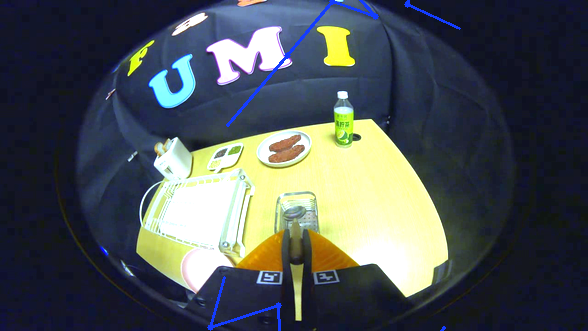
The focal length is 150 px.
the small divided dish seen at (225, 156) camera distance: 22.3 inches
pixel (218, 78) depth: 19.2 inches
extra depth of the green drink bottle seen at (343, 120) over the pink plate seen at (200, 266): 6.7 inches
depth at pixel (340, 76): 21.7 inches
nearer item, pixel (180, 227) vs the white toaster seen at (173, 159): pixel (180, 227)
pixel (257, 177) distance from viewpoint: 18.0 inches
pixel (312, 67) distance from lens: 20.3 inches
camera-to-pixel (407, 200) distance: 11.4 inches
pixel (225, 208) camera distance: 14.6 inches
